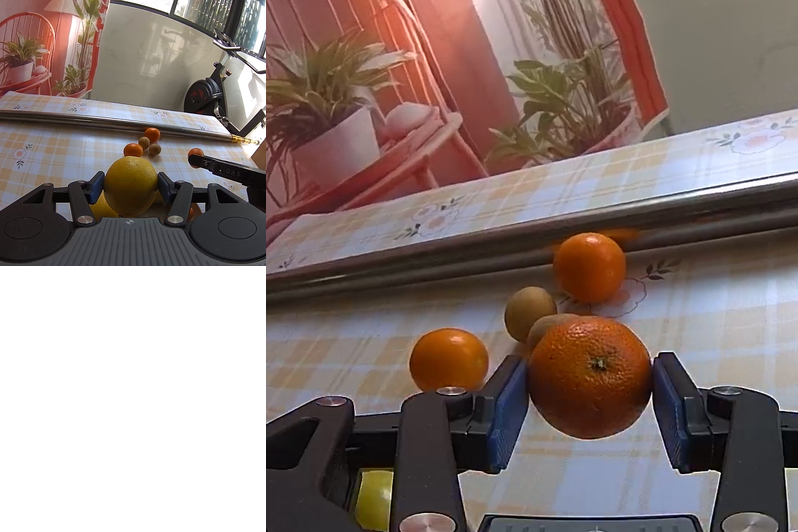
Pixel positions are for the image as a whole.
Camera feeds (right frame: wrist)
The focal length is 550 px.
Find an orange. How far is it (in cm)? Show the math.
Location: (591, 377)
Edge pixels: (588, 315), (588, 439)
Apparent size = 439 - 315 = 124 px
Real size ≈ 3.2 cm
Depth = focal length · real size / apparent size = 550 · 3.2 / 124 = 14.2 cm
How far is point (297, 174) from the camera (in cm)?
73.7
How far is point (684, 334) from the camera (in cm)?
24.4
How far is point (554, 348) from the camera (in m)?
0.136
